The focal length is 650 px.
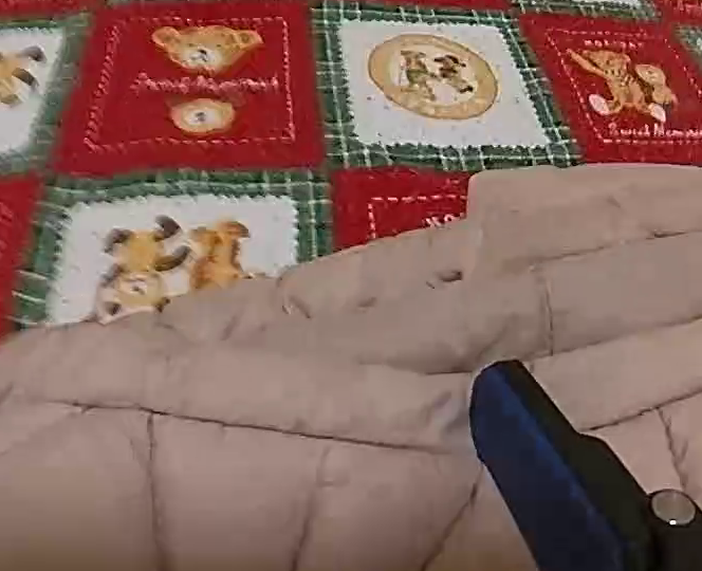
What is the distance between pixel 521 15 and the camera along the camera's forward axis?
22.2 centimetres

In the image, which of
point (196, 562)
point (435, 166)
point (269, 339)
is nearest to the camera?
point (196, 562)

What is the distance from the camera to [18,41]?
0.193 meters

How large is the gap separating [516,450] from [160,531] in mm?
57

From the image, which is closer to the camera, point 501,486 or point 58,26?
point 501,486

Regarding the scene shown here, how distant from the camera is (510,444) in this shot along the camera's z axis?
10.0 centimetres

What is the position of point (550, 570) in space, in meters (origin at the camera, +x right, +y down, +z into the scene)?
(0.031, 0.042, 0.087)

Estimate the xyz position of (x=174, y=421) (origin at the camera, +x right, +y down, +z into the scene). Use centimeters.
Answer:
(-2.9, 2.4, 10.9)

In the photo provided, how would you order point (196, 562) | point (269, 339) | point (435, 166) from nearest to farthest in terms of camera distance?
point (196, 562) < point (269, 339) < point (435, 166)

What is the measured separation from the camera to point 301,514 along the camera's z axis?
0.104 m

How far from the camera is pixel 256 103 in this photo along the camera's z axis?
0.185 metres

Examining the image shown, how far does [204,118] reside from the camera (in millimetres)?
179

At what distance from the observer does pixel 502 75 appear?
202 mm

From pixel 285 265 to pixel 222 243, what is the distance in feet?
0.054

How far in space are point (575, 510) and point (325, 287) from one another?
0.072 m

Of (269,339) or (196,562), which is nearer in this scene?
(196,562)

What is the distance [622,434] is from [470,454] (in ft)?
0.105

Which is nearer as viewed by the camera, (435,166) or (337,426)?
(337,426)

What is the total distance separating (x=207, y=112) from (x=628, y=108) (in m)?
0.136

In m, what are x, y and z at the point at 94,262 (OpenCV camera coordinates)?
(-0.061, -0.005, 0.149)

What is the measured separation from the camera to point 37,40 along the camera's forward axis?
0.194m

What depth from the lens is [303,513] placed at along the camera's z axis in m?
0.104

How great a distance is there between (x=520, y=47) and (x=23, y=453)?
19.4 centimetres
